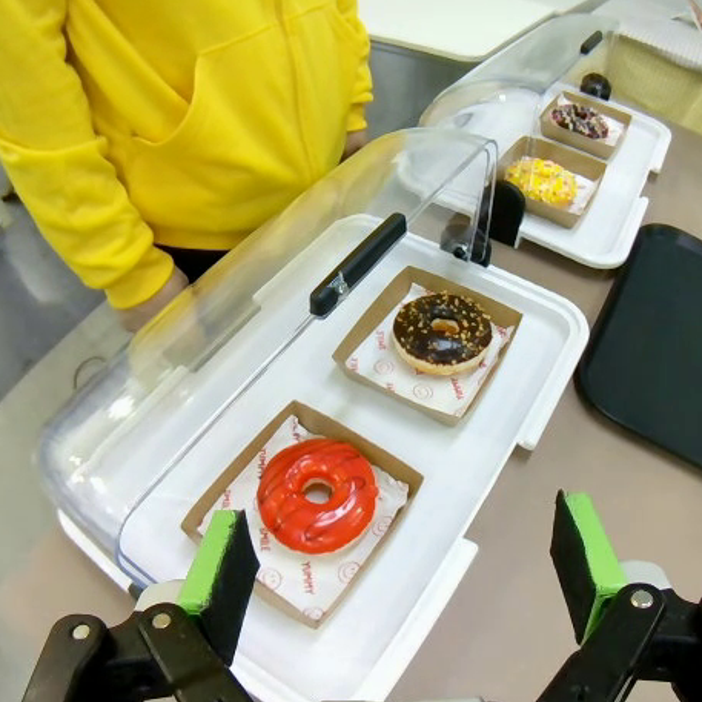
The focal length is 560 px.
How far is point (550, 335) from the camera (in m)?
0.537
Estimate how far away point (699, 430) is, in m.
0.475
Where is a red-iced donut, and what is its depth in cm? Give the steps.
Pixel: (309, 526)
Endpoints: (259, 510), (374, 482)
Size in the image = √((374 − 259)² + (510 − 482)²) = 118 px
Actual size ≈ 8.8 cm
Depth = focal length × actual size ÷ size in the image = 560 × 8.8 ÷ 118 = 41.8 cm
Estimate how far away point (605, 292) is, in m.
0.589
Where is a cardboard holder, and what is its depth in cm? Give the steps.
Pixel: (504, 315)
Endpoints: (366, 311), (494, 375)
Size in the image = √((494 − 366)² + (375 − 311)²) = 143 px
Actual size ≈ 13.5 cm
Depth = focal length × actual size ÷ size in the image = 560 × 13.5 ÷ 143 = 52.9 cm
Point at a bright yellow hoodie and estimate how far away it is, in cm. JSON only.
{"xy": [163, 106], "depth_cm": 47.1}
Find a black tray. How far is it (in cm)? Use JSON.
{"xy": [692, 361], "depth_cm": 52.8}
